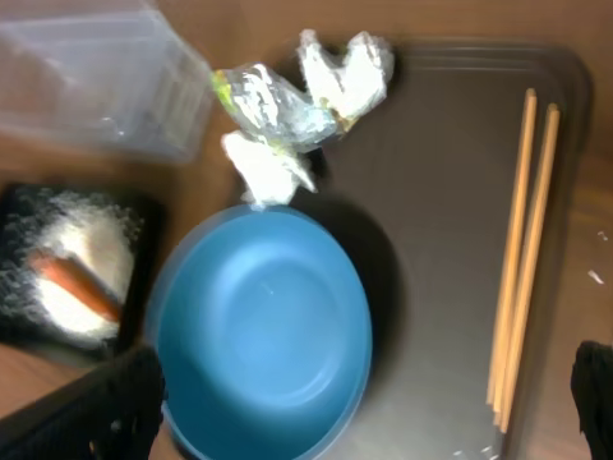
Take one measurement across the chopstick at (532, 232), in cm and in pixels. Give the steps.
Actual size ≈ 24.5 cm
Endpoints: (500, 429), (554, 105)
Apparent size = √((554 - 500)² + (429 - 105)²) = 328 px
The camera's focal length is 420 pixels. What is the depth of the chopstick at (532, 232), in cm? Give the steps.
Depth = focal length · actual size / apparent size = 420 · 24.5 / 328 = 31.4 cm
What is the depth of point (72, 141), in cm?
48.0
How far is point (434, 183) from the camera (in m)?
0.34
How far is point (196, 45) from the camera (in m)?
0.48
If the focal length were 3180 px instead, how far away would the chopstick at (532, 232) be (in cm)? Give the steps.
Depth = focal length · actual size / apparent size = 3180 · 24.5 / 328 = 237.5 cm
